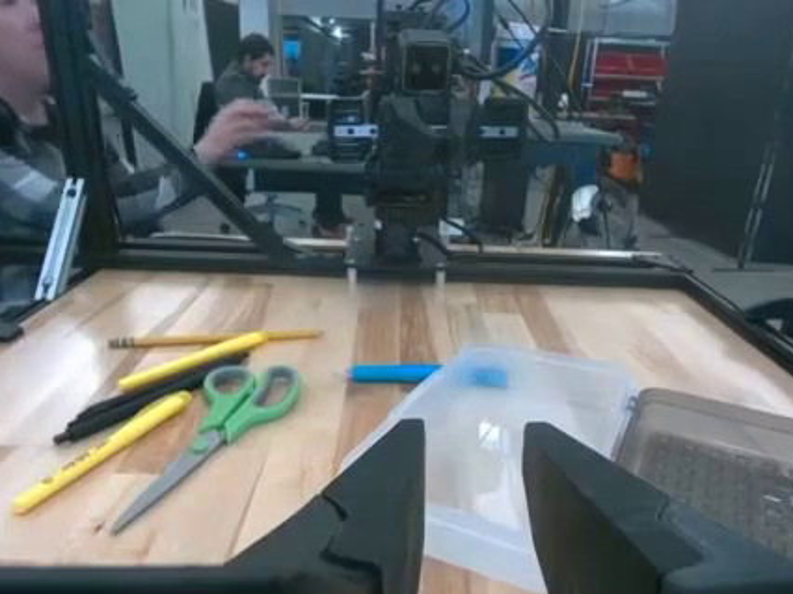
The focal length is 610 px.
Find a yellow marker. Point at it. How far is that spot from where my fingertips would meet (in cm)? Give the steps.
Where the fingertips would meet: at (478, 442), depth ≈ 10.9 cm
Yellow marker: at (175, 403), depth ≈ 42.6 cm
Forward = object depth - fingertip depth = 42.6 - 10.9 = 31.7 cm
Right of the fingertips ≈ -18.2 cm
Down from the fingertips ≈ 2.7 cm
Straight-line distance = sqrt(forward^2 + right^2 + down^2) = sqrt(31.7^2 + (-18.2)^2 + 2.7^2) = 36.7 cm
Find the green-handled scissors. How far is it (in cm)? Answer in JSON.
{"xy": [244, 408], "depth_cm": 43.1}
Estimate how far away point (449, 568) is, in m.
0.316
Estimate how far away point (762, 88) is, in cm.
360.5
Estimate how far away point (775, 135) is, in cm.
356.9
